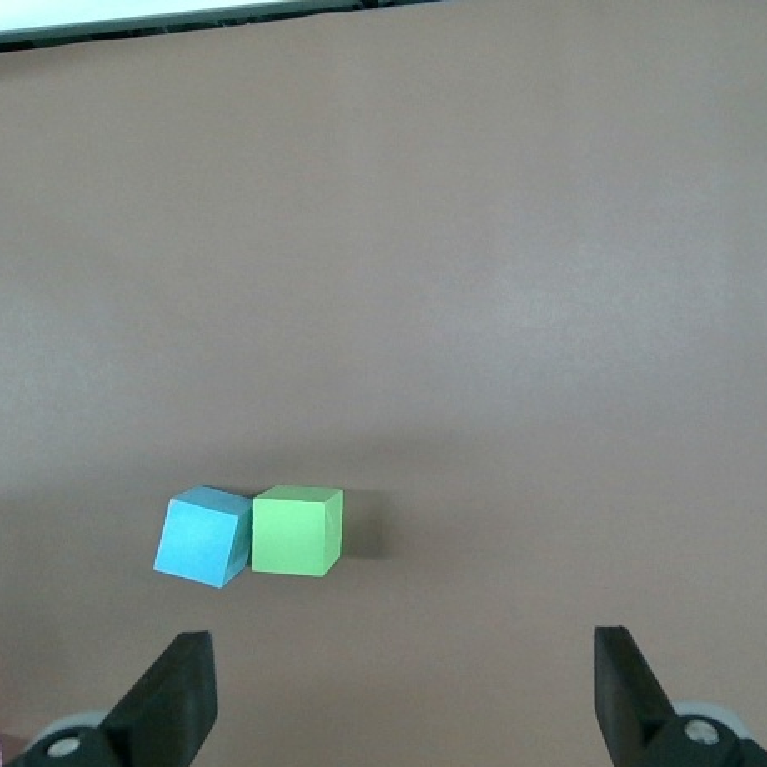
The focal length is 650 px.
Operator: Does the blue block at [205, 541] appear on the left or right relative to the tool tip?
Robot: Left
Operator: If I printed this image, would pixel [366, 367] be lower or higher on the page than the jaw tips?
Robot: Higher
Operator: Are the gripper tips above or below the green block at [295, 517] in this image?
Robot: Below
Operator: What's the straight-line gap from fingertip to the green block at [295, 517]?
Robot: ~36.9 cm
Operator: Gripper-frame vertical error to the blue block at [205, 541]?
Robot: Down by 9.3 cm
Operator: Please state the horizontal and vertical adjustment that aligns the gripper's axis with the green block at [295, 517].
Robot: Left by 10.8 cm, down by 7.2 cm
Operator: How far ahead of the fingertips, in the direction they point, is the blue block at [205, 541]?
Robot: ~34.9 cm
